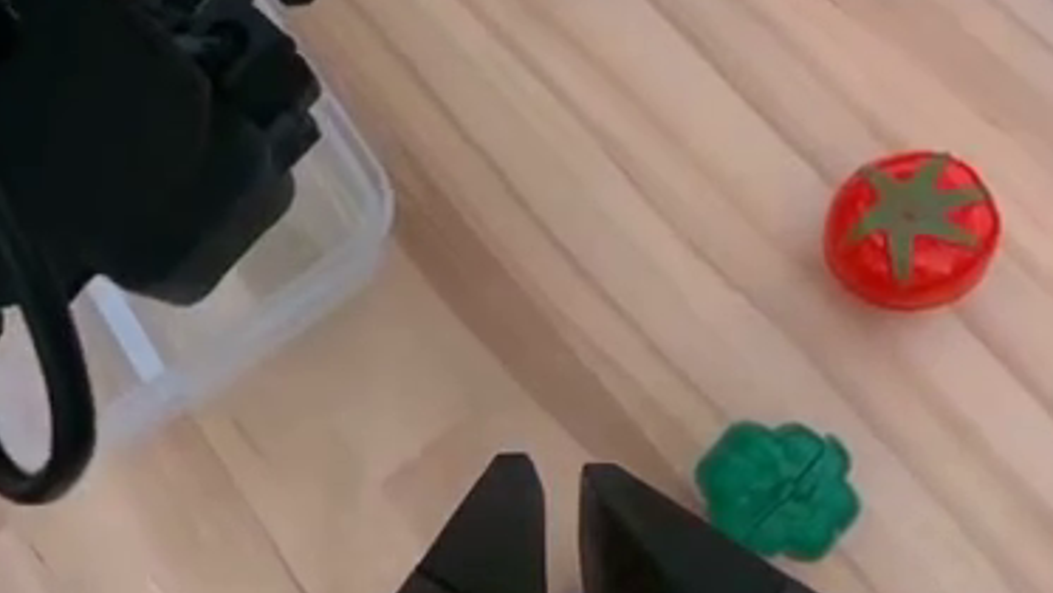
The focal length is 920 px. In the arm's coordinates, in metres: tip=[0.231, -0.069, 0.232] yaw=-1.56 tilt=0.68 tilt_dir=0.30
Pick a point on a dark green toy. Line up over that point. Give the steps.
Dark green toy: at (774, 472)
Going straight down, the gripper lands at: (635, 578)
Error right in the image ≈ 0.046 m
Error up in the image ≈ 0.030 m
Image right, in the arm's axes = (cos(yaw), sin(yaw)) = (cos(-1.56), sin(-1.56)) = (0.011, -1.000)
Image up, in the arm's axes = (-sin(yaw), cos(yaw)) = (1.000, 0.011)
Move = error right * image right + error up * image up = 0.046 * (0.011, -1.000) + 0.030 * (1.000, 0.011) = (0.031, -0.046) m
New position = tip + move = (0.231, -0.069) + (0.031, -0.046) = (0.262, -0.115) m
Distance to move = sqrt(0.031^2 + (-0.046)^2) = 0.055 m
Lined up before moving (within 0.02 m)? 0.055 >= 0.02, so no
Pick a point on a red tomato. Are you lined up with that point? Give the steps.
Red tomato: at (910, 218)
Going straight down, the gripper lands at: (635, 578)
Error right in the image ≈ 0.096 m
Error up in the image ≈ 0.112 m
Image right, in the arm's axes = (cos(yaw), sin(yaw)) = (cos(-1.56), sin(-1.56)) = (0.011, -1.000)
Image up, in the arm's axes = (-sin(yaw), cos(yaw)) = (1.000, 0.011)
Move = error right * image right + error up * image up = 0.096 * (0.011, -1.000) + 0.112 * (1.000, 0.011) = (0.113, -0.095) m
New position = tip + move = (0.231, -0.069) + (0.113, -0.095) = (0.344, -0.164) m
Distance to move = sqrt(0.113^2 + (-0.095)^2) = 0.148 m
Lined up (within 0.02 m)? 0.148 >= 0.02, so no
